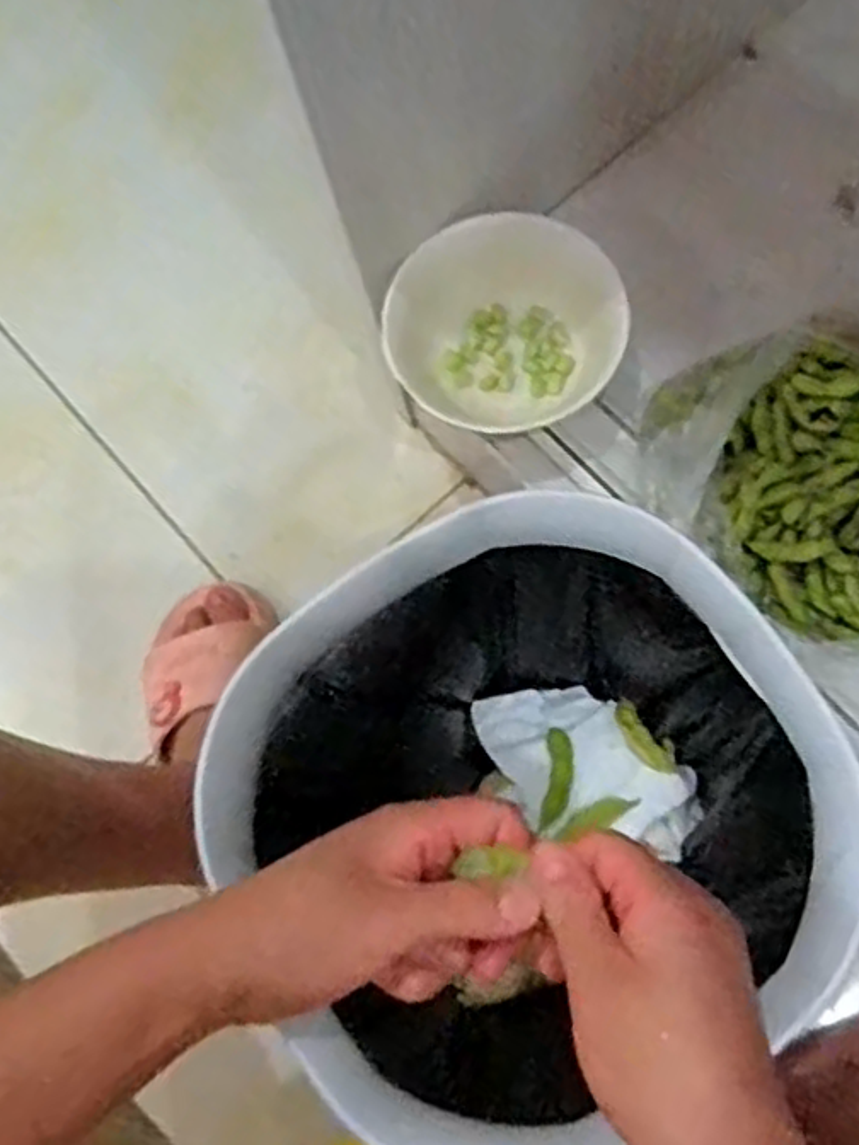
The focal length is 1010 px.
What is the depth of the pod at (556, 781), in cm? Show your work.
Opposite edges: (558, 728), (544, 835)
Physical size ≈ 6.3 cm
Apparent size = √((558 - 544)² + (835 - 728)²) = 108 px
Distance from the camera = focal length · physical size / apparent size = 1010 · 6.3 / 108 = 58.9 cm
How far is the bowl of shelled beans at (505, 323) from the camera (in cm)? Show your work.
Opposite edges: (380, 319), (632, 319)
Physical size ≈ 16.7 cm
Apparent size = 632 - 380 = 252 px
Distance from the camera = focal length · physical size / apparent size = 1010 · 16.7 / 252 = 66.9 cm
